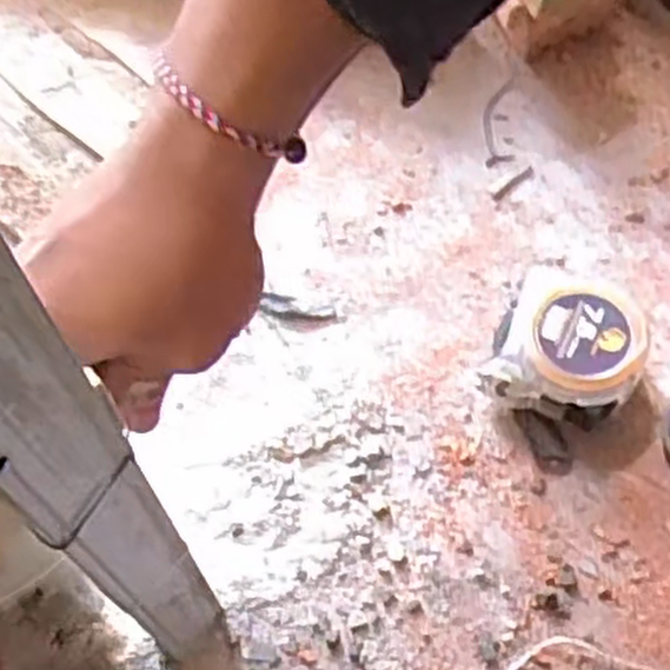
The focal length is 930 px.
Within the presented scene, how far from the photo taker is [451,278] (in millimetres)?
551

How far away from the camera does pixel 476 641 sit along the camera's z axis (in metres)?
0.449

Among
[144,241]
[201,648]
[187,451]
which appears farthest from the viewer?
[187,451]

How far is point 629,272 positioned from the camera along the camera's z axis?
551 millimetres

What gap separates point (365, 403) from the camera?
0.514 metres

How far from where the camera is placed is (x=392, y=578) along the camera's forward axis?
1.528ft

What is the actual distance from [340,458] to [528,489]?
0.332 feet

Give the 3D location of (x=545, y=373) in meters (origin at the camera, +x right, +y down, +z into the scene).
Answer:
(0.108, 0.022, 0.479)

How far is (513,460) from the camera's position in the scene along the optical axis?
1.623 feet

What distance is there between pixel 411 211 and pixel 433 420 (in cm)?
13.6

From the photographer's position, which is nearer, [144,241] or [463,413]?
[144,241]

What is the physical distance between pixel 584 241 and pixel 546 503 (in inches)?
6.57

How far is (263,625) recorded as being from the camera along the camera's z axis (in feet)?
1.491

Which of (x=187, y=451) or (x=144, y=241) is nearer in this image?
(x=144, y=241)

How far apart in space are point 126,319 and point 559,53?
0.410 metres

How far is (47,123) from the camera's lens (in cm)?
59.3

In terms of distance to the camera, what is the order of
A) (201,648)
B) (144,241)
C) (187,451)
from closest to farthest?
(144,241) < (201,648) < (187,451)

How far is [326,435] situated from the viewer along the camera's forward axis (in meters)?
0.505

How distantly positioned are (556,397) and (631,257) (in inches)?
4.88

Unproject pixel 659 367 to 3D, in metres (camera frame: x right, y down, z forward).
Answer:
(0.180, 0.020, 0.519)

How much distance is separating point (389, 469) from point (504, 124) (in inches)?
9.38

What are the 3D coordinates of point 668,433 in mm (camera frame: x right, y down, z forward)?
(177, 54, 490)
